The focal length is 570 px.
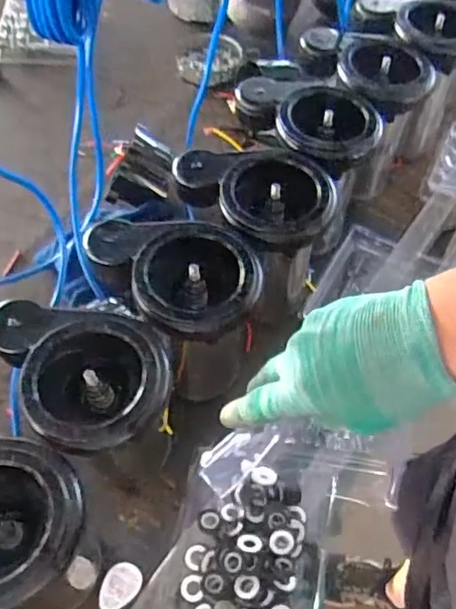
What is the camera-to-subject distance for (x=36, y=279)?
2.459 feet

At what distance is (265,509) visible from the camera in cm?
52.3

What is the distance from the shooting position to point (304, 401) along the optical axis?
0.33 meters

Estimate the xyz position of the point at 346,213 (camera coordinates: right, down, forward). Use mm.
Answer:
(161, -120, 770)

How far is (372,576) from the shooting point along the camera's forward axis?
1.18 meters

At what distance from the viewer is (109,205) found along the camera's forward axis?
2.526ft

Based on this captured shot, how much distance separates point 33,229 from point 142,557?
0.47 metres

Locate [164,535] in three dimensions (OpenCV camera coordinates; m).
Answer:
(-0.065, 0.237, 0.569)

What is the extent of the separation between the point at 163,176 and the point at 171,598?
501mm

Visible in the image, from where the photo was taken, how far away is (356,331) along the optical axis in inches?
13.20

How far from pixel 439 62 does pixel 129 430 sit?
1.938 ft

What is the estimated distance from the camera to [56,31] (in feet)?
1.65

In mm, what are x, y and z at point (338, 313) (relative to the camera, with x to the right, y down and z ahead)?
(69, 6, 354)

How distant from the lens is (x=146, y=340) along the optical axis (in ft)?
1.63

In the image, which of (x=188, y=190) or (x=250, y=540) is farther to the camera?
(x=188, y=190)

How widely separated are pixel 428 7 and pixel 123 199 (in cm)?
47.0

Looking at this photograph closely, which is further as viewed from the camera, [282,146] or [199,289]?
[282,146]

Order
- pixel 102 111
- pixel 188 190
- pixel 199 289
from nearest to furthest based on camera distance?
1. pixel 199 289
2. pixel 188 190
3. pixel 102 111

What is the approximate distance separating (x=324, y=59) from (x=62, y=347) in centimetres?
47.1

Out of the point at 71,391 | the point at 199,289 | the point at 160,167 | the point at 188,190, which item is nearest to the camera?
the point at 71,391

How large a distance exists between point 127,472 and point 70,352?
0.18 metres

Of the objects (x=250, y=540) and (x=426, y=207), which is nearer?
(x=250, y=540)

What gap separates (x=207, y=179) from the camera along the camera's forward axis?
598 millimetres
